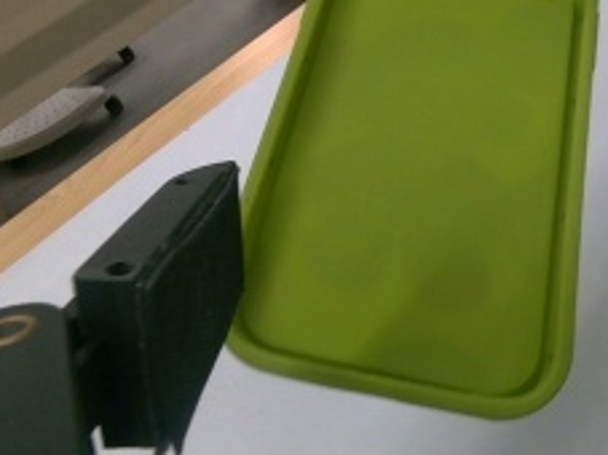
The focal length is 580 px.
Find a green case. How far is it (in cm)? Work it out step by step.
Position in the image: (413, 194)
Edge pixels: (270, 117), (585, 146)
Size in pixels = √((585 - 270)² + (146 - 117)²) = 316 px
Real size ≈ 7.7 cm
Depth = focal length · real size / size in pixels = 580 · 7.7 / 316 = 14.1 cm
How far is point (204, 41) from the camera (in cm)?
203.1
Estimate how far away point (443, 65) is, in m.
0.155
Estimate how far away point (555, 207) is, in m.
0.139
